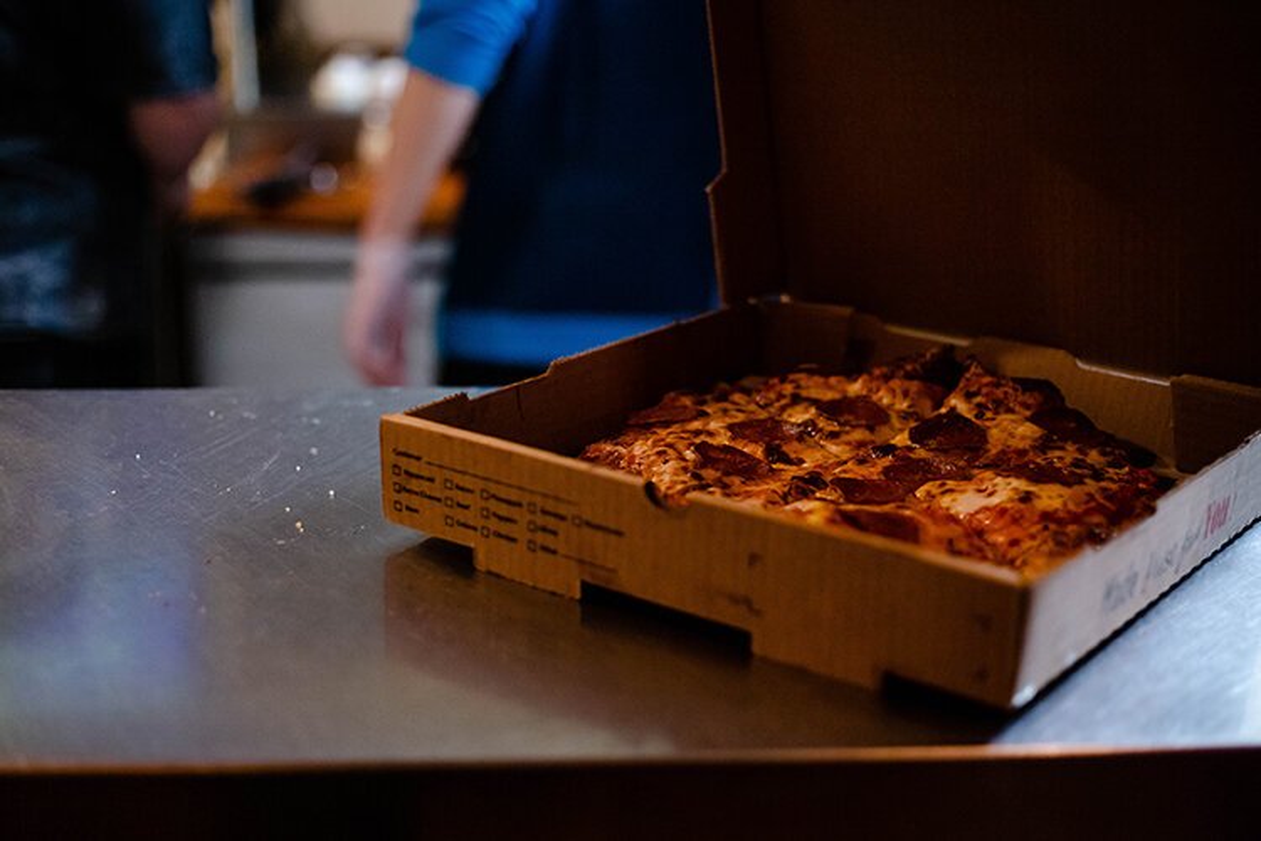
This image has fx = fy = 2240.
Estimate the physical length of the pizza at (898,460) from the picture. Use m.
0.32 metres
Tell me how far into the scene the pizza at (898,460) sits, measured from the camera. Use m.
1.24 metres
